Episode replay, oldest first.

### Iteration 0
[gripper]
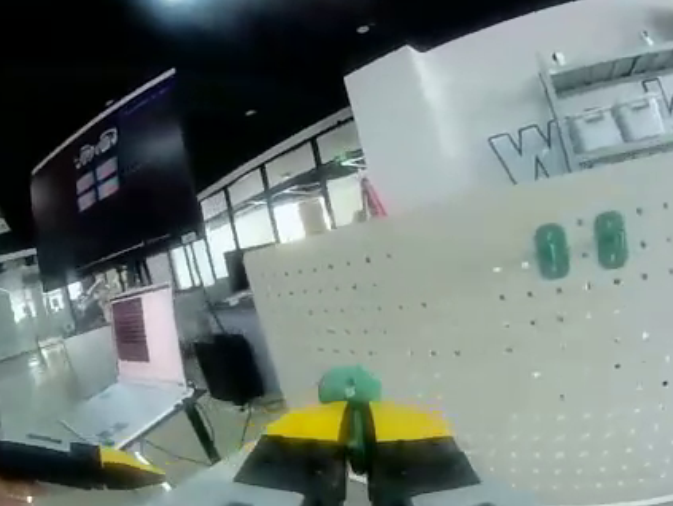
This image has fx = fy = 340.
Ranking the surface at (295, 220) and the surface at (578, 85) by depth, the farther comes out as the surface at (295, 220).

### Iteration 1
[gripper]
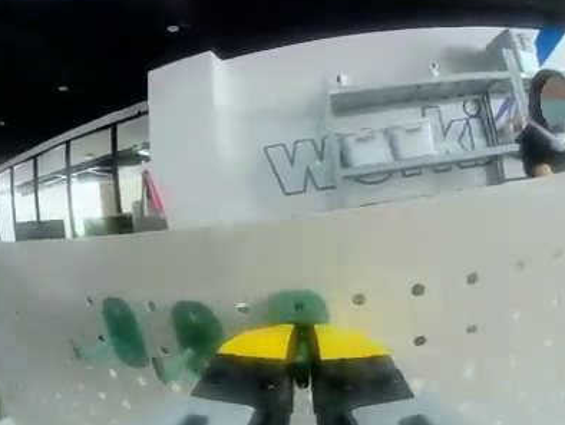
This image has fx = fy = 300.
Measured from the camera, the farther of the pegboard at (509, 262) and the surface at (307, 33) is the surface at (307, 33).
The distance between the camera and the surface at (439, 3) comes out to 1.99 m.
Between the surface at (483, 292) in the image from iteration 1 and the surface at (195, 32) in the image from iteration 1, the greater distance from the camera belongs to the surface at (195, 32) in the image from iteration 1.
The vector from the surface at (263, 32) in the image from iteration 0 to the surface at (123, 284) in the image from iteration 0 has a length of 3.12 m.
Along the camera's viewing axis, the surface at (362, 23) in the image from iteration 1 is 2.37 m out.
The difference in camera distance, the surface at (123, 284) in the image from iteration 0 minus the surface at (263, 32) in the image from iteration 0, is 1.25 m.
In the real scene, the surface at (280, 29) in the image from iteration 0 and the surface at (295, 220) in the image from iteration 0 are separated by 2.82 m, point to point.
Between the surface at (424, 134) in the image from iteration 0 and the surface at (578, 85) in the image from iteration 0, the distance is 1.33 m.
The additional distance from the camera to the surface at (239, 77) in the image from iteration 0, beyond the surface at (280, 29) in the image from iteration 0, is 0.54 m.
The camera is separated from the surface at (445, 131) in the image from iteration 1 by 2.31 m.
